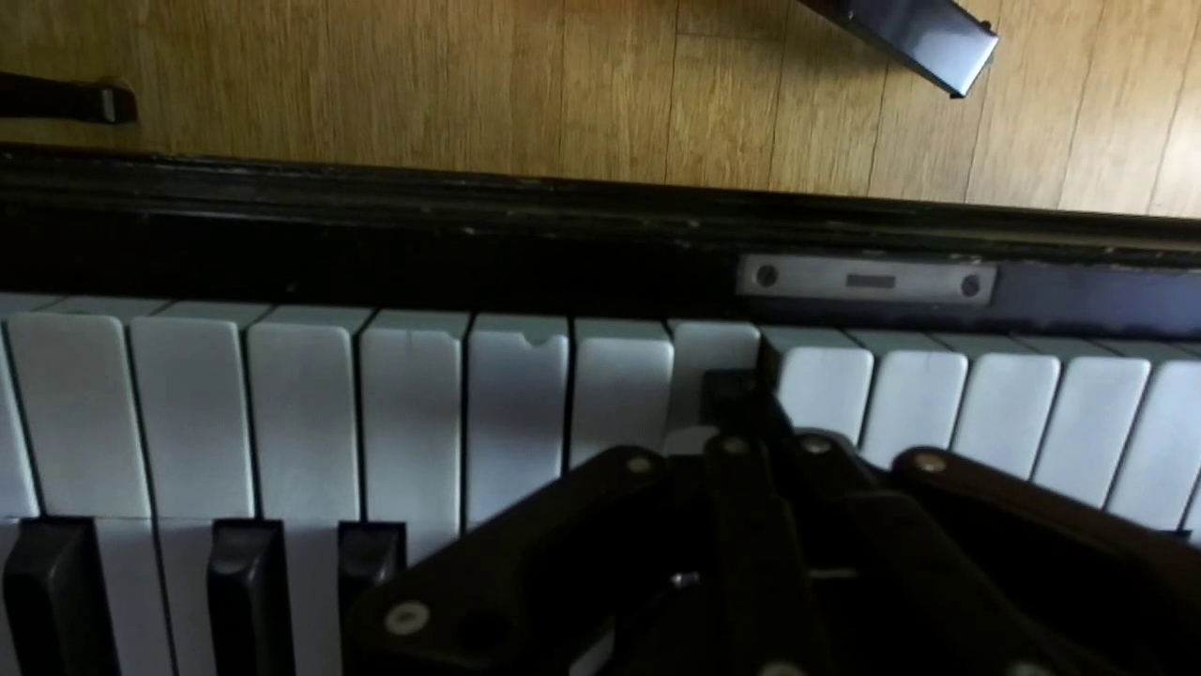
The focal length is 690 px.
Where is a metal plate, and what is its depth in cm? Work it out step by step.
Pixel: (868, 281)
Endpoints: (739, 274), (993, 285)
Span in the image = sqrt((993 - 739)^2 + (285 - 274)^2) = 254 px
True span: about 6.8 cm
Distance from the camera = focal length * true span / span in the image = 690 * 6.8 / 254 = 18.5 cm
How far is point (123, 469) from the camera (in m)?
0.154
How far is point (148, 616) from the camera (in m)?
0.165
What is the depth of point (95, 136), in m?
0.819
